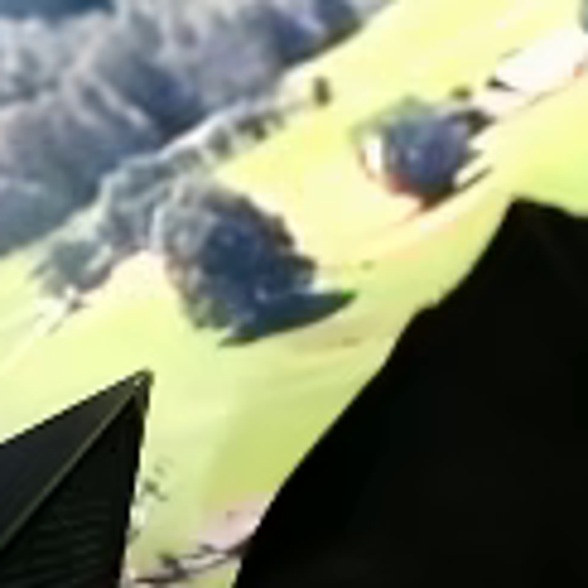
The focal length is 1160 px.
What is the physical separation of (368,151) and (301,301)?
30mm

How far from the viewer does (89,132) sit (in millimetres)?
162

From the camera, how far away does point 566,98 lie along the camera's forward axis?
15.6 centimetres

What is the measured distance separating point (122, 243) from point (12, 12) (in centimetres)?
4.0

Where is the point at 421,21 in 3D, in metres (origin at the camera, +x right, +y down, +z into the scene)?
(0.017, -0.035, 0.149)

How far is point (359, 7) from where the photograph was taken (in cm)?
14.8

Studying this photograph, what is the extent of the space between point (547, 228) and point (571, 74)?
26 millimetres

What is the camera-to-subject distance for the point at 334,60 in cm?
15.3

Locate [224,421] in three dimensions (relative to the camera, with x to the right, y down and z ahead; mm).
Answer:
(-12, 22, 201)

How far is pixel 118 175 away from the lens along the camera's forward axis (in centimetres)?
16.7

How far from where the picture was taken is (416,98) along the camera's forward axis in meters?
0.157

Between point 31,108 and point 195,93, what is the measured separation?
0.023 m

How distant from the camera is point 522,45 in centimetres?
15.1

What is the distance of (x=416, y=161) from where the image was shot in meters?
0.164

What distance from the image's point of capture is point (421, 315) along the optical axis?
7.20 inches

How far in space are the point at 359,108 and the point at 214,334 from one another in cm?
4.9

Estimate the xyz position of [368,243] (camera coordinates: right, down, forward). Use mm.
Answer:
(11, -8, 174)
